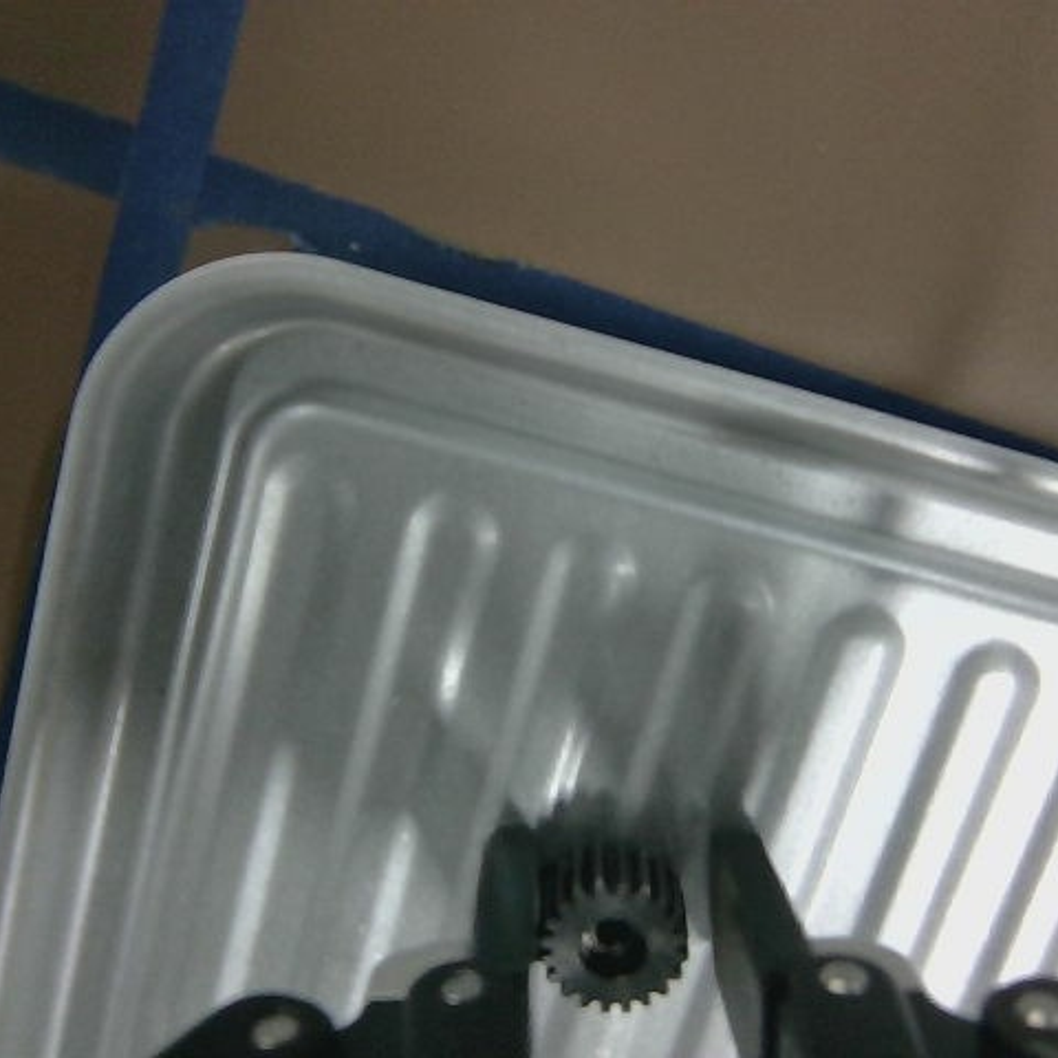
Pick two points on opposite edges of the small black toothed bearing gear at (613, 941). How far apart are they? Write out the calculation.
True span ≈ 2.2 cm
Edges: (613, 840), (613, 1006)
Span in the image = 1006 - 840 = 166 px
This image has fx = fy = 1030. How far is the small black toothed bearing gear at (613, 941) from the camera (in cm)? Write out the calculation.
Depth = focal length * true span / span in the image = 1030 * 2.2 / 166 = 13.7 cm
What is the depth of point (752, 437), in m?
0.137
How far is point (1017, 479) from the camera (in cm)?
13.8
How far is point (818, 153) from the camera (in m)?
0.135
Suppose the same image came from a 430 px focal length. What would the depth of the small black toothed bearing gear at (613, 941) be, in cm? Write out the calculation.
Depth = focal length * true span / span in the image = 430 * 2.2 / 166 = 5.7 cm
